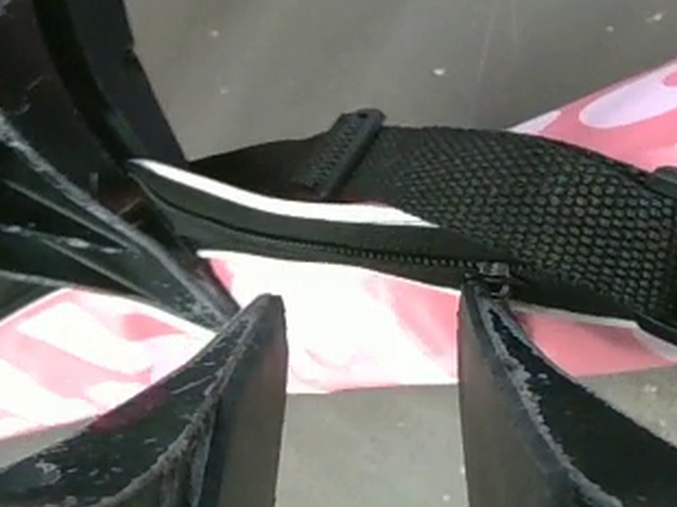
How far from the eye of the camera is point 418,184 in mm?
173

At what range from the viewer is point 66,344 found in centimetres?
31.7

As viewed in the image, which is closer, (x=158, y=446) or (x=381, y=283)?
(x=158, y=446)

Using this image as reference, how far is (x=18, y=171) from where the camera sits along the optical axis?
0.735 feet

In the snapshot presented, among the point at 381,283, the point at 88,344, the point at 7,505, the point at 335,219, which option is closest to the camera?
the point at 7,505

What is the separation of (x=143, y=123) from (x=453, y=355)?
0.330 ft

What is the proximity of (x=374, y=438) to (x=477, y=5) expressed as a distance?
0.200 m

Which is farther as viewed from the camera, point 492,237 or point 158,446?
point 492,237

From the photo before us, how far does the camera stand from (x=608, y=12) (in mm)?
347

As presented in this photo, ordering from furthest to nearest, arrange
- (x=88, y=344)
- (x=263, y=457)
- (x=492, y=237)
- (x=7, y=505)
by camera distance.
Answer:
(x=88, y=344), (x=492, y=237), (x=263, y=457), (x=7, y=505)

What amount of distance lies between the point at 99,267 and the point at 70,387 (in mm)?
100

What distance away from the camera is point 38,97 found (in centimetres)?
19.7

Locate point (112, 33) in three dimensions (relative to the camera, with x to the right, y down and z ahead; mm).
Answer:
(-56, -54, 212)

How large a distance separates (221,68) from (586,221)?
339 millimetres

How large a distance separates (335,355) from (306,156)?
2.25 inches

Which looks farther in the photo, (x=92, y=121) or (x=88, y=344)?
(x=88, y=344)

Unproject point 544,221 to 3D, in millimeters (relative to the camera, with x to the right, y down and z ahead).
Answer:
(38, -6, 155)

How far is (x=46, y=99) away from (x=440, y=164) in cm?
9.3

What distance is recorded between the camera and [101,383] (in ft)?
1.058

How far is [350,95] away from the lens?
1.356 feet

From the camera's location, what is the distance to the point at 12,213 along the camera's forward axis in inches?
9.38

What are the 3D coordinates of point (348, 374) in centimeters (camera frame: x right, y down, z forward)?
(0.3, 3.2, 23.0)

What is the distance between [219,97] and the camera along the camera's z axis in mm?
459
